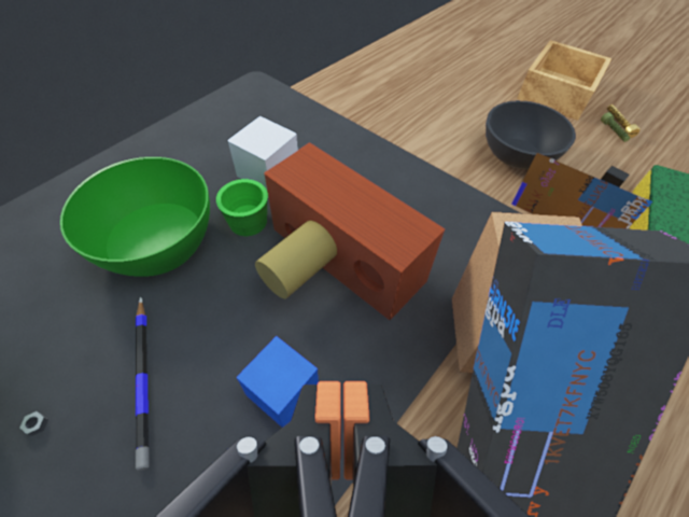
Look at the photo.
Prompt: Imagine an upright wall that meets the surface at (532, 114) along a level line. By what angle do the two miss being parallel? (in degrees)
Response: 17°

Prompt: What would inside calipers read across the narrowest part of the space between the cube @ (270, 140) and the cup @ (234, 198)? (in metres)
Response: 0.02 m

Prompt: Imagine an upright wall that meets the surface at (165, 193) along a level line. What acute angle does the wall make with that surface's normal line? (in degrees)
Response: 62°

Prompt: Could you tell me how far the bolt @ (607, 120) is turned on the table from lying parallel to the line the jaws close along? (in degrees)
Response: 77°

